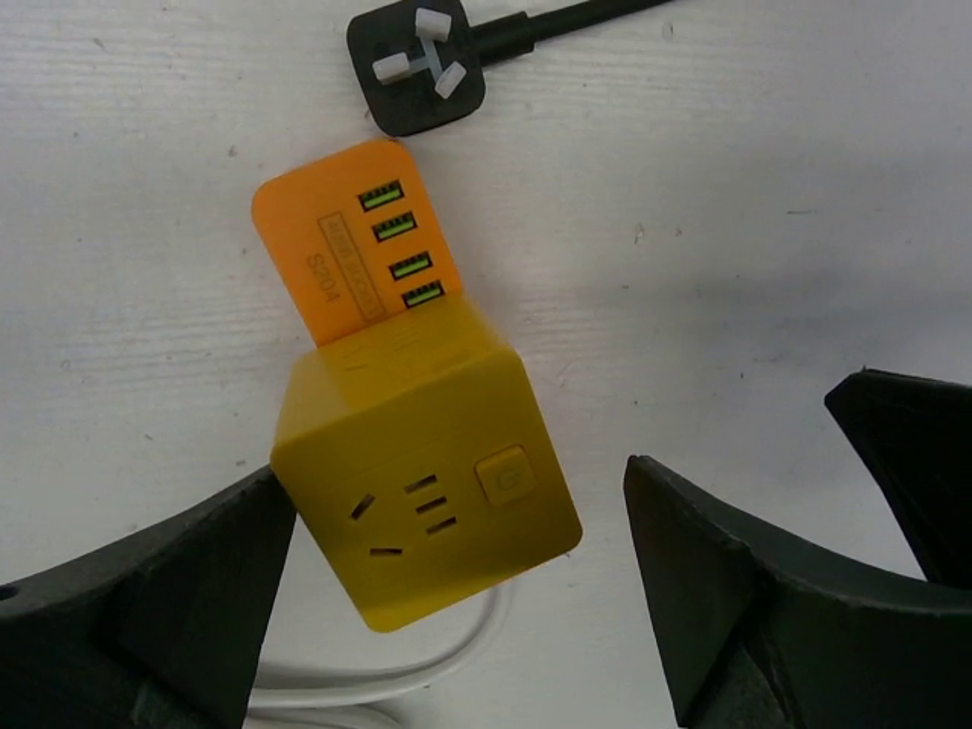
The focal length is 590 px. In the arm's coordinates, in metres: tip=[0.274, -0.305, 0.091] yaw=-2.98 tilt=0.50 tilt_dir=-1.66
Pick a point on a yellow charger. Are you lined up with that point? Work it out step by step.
Yellow charger: pixel (413, 456)
Spot straight below the gripper: (463, 467)
Error right in the picture ≈ -0.012 m
Error up in the picture ≈ 0.011 m
Picture right, in the arm's axes = (cos(yaw), sin(yaw)) = (cos(-2.98), sin(-2.98)) = (-0.987, -0.161)
Picture up, in the arm's axes = (-sin(yaw), cos(yaw)) = (0.161, -0.987)
Move = error right × picture right + error up × picture up = -0.012 × (-0.987, -0.161) + 0.011 × (0.161, -0.987) = (0.014, -0.009) m
New position = tip + move = (0.274, -0.305) + (0.014, -0.009) = (0.288, -0.314) m
Distance to move = √(0.014² + (-0.009)²) = 0.017 m
Lined up (within 0.02 m)? 0.017 < 0.02, so yes
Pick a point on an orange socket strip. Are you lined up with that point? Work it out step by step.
Orange socket strip: pixel (345, 224)
Spot straight below the gripper: (463, 467)
Error right in the picture ≈ -0.028 m
Error up in the picture ≈ 0.055 m
Picture right, in the arm's axes = (cos(yaw), sin(yaw)) = (cos(-2.98), sin(-2.98)) = (-0.987, -0.161)
Picture up, in the arm's axes = (-sin(yaw), cos(yaw)) = (0.161, -0.987)
Move = error right × picture right + error up × picture up = -0.028 × (-0.987, -0.161) + 0.055 × (0.161, -0.987) = (0.036, -0.050) m
New position = tip + move = (0.274, -0.305) + (0.036, -0.050) = (0.310, -0.355) m
Distance to move = √(0.036² + (-0.050)²) = 0.062 m
Lined up (within 0.02 m)? 0.062 ≥ 0.02, so no
